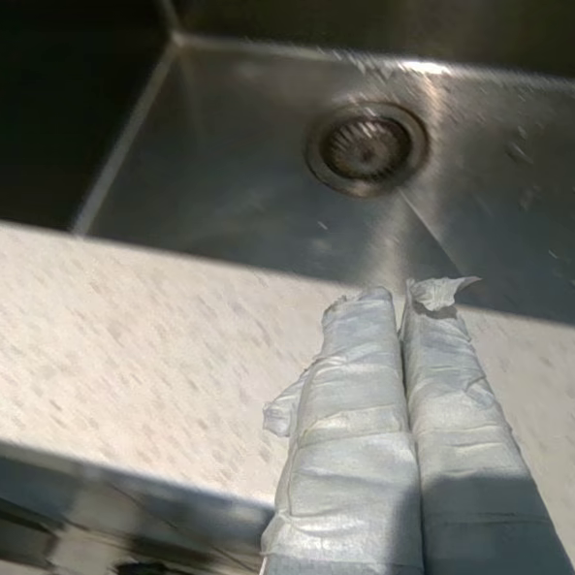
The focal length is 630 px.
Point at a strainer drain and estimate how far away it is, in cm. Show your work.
Position in the image: (367, 139)
Edges: (306, 149), (425, 149)
Apparent size = 425 - 306 = 119 px
True size: about 11.4 cm
Depth = focal length * true size / apparent size = 630 * 11.4 / 119 = 60.4 cm
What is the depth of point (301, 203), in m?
0.58
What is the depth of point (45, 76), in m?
0.51
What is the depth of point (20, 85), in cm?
49.1
